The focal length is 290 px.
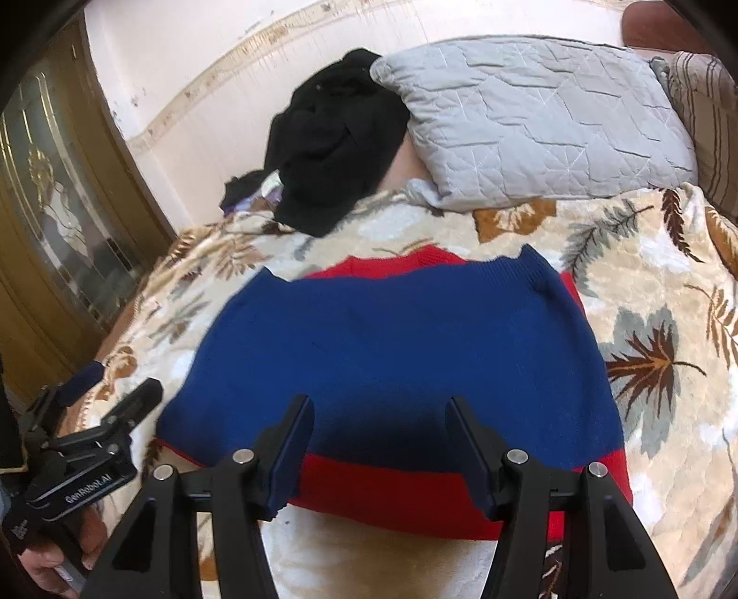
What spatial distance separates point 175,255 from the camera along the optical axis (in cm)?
65.0

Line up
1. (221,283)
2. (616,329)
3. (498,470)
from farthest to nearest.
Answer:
(221,283), (616,329), (498,470)

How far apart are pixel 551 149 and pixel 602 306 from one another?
0.24 meters

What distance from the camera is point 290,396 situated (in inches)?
8.36

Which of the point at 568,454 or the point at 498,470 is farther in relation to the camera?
the point at 568,454

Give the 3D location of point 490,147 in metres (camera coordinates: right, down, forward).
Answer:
(0.162, -0.211, 0.330)

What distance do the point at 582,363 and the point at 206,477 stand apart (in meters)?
0.21

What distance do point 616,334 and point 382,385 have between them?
20.8 centimetres

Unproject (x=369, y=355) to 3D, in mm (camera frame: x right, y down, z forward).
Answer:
(0, 41, 209)

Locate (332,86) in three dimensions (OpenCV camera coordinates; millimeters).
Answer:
(-95, -542, 580)

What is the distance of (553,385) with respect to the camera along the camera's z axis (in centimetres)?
15.6

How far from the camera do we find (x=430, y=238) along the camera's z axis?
1.214 feet

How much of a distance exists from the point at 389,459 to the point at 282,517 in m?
0.10

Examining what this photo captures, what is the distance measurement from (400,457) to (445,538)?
0.06 meters

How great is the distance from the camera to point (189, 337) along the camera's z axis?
1.216 ft

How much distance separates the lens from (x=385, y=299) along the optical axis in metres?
0.27

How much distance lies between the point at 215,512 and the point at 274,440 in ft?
0.12

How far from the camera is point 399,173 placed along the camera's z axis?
0.52 meters

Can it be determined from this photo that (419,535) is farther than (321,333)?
No

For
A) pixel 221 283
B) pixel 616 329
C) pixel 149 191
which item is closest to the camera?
pixel 616 329

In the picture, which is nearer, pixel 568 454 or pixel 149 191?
pixel 568 454

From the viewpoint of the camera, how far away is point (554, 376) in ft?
0.52

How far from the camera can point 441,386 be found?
17.3 cm
